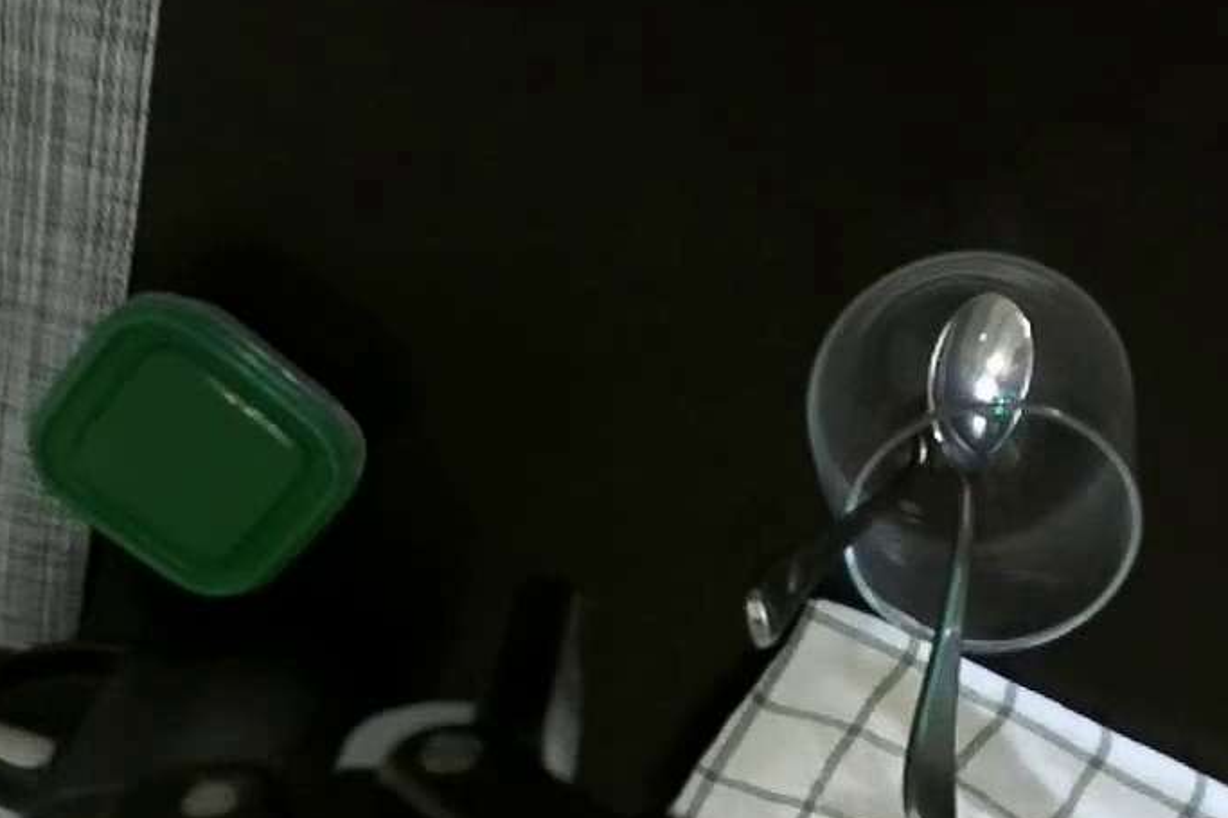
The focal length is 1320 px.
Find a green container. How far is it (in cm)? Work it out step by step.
Location: (193, 446)
Edges: (75, 355), (311, 542)
Span in pixels = √((311 - 75)² + (542 - 355)²) = 301 px
Real span ≈ 9.0 cm
Depth = focal length · real span / span in pixels = 1320 · 9.0 / 301 = 39.5 cm
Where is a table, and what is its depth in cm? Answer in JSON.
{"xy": [525, 159], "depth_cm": 39.2}
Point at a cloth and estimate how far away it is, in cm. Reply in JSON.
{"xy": [1068, 806], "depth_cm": 45.8}
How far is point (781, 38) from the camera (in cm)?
36.7
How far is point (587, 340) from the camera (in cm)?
41.8
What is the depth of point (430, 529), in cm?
45.9
